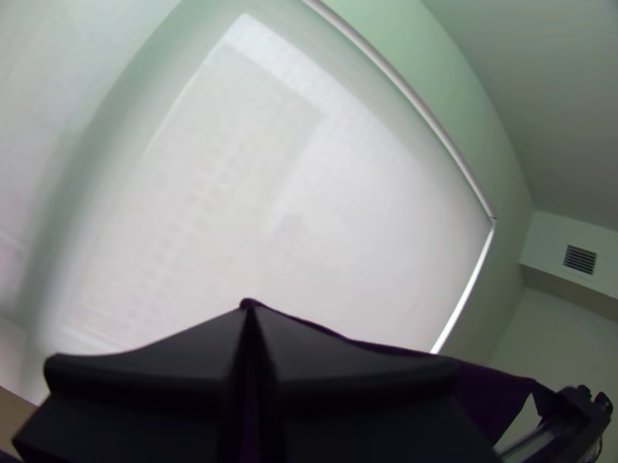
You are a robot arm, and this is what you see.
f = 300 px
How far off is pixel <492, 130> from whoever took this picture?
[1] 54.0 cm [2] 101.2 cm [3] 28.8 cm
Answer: 2
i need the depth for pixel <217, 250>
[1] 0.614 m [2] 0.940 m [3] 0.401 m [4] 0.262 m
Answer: 1
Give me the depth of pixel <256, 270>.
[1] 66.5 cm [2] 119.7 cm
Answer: 1
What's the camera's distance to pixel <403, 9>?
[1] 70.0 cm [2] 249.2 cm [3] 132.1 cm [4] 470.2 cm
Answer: 1
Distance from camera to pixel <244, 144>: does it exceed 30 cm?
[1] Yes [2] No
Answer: 1
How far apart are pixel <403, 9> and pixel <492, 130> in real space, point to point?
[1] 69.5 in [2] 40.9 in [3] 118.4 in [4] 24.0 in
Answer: 4
